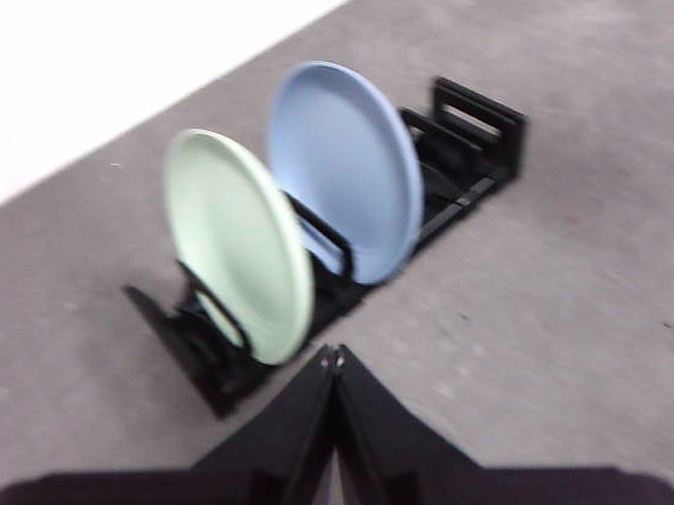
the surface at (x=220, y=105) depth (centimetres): 76
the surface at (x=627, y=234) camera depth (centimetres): 53
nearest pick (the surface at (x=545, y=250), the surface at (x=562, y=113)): surface at (x=545, y=250)
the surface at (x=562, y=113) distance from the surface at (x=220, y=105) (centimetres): 44
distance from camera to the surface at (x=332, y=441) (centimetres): 12
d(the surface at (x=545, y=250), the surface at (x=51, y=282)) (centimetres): 51
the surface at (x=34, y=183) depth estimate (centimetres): 71
